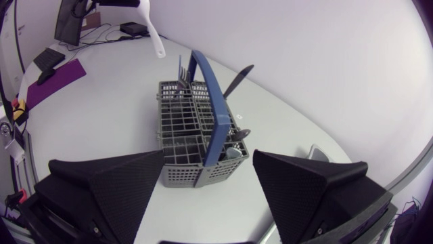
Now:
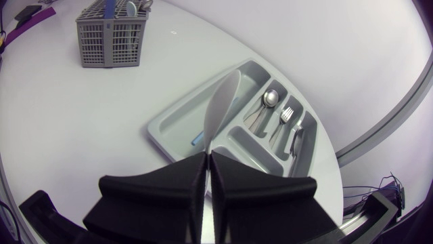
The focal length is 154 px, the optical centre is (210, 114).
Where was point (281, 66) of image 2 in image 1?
[328, 128]
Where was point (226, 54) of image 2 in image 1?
[289, 135]
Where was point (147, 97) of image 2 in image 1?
[245, 214]
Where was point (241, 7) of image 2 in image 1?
[294, 71]
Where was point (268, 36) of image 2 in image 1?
[319, 102]
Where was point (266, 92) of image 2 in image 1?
hidden
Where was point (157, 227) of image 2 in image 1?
on the gripper
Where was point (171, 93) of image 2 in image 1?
[261, 204]
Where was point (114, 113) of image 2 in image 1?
[222, 235]
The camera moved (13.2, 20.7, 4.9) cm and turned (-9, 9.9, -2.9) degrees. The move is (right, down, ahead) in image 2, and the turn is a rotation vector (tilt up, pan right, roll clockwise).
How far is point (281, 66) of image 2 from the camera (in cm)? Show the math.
In image 1: (328, 128)
Lens distortion: too large to triangulate
Depth ≈ 61.1 cm
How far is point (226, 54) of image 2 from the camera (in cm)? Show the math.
In image 1: (289, 135)
Lens distortion: too large to triangulate
Depth ≈ 49.2 cm
